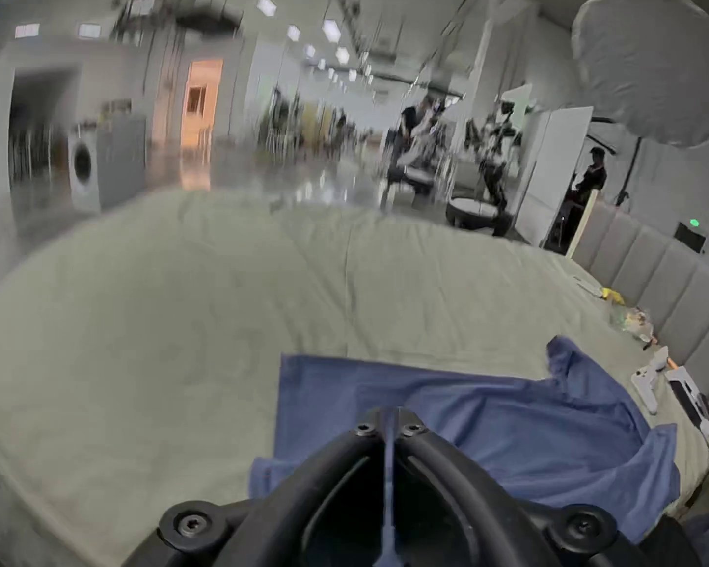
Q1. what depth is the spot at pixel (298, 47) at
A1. Roughly 17 ft.

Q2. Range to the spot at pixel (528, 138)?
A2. Roughly 10 ft.

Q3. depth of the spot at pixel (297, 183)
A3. Roughly 12 ft.

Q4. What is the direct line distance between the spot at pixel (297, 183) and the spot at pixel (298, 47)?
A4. Roughly 16 ft.

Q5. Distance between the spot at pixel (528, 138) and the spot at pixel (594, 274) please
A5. Roughly 11 ft.

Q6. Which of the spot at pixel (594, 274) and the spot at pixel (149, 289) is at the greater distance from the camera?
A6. The spot at pixel (594, 274).

